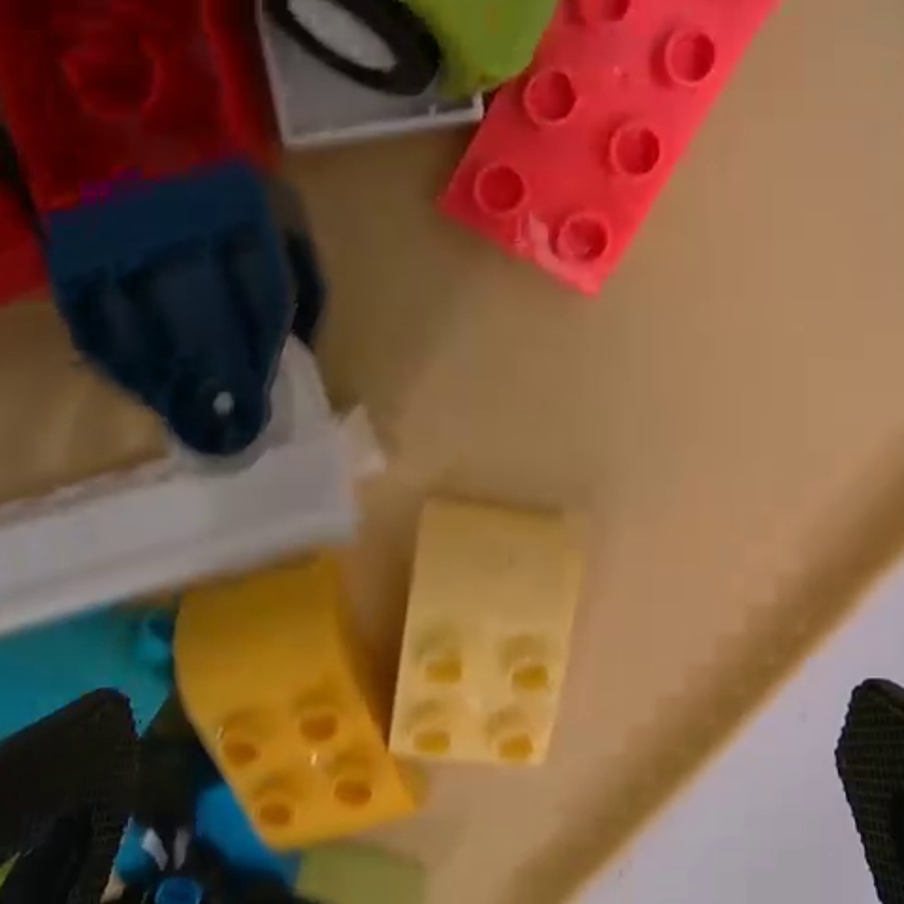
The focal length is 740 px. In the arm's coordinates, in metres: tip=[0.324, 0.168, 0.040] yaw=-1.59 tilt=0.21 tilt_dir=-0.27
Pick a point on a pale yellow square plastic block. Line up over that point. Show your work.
Pale yellow square plastic block: pixel (496, 584)
Spot straight below the gripper: (479, 580)
Error right in the image ≈ 0.003 m
Error up in the image ≈ -0.001 m
Image right, in the arm's axes = (cos(yaw), sin(yaw)) = (cos(-1.59), sin(-1.59)) = (-0.019, -1.000)
Image up, in the arm's axes = (-sin(yaw), cos(yaw)) = (1.000, -0.019)
Move = error right · image right + error up · image up = 0.003 · (-0.019, -1.000) + (-0.001) · (1.000, -0.019) = (-0.001, -0.003) m
Target = tip + move = (0.324, 0.168) + (-0.001, -0.003) = (0.323, 0.165) m
Distance to move = √((-0.001)² + (-0.003)²) = 0.003 m
Lined up already (within 0.02 m)? 0.003 < 0.02, so yes
